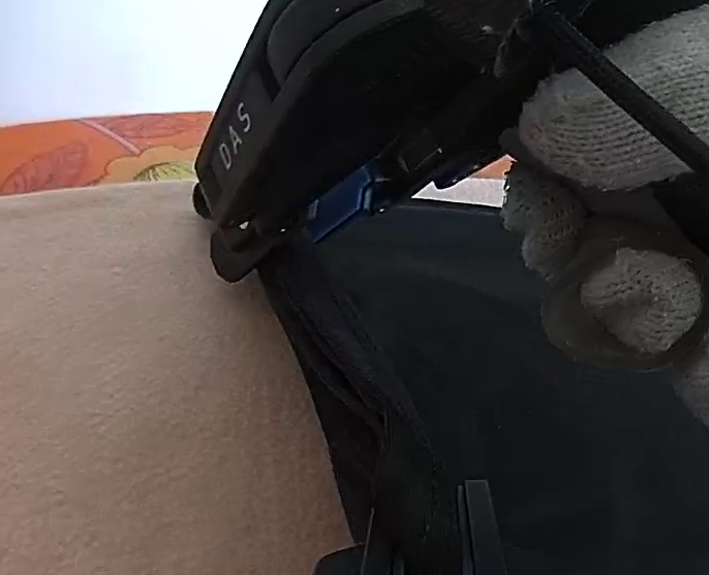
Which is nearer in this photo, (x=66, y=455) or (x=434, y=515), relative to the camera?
(x=434, y=515)

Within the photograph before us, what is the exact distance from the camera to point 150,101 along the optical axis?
1.054ft

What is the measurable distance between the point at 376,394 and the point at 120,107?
0.857 feet

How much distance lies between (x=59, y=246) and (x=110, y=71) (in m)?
0.129

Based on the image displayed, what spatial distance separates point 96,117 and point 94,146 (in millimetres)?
34

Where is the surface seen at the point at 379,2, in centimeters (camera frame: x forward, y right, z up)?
(9.3, 0.3, 4.5)

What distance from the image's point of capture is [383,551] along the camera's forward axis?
0.093m

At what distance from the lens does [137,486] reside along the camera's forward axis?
0.486 ft

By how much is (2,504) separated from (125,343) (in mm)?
64

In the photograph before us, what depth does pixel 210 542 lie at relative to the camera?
0.456ft

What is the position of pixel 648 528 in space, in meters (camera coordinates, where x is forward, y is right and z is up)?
(0.130, 0.068, -0.056)

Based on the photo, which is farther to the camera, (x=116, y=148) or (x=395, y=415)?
(x=116, y=148)

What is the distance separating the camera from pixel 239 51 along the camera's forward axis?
1.035 ft

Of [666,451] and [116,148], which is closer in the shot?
[666,451]

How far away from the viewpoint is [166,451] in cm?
15.7

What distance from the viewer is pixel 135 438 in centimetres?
15.9

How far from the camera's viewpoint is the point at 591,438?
14.7 cm

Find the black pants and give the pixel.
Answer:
(600, 476)
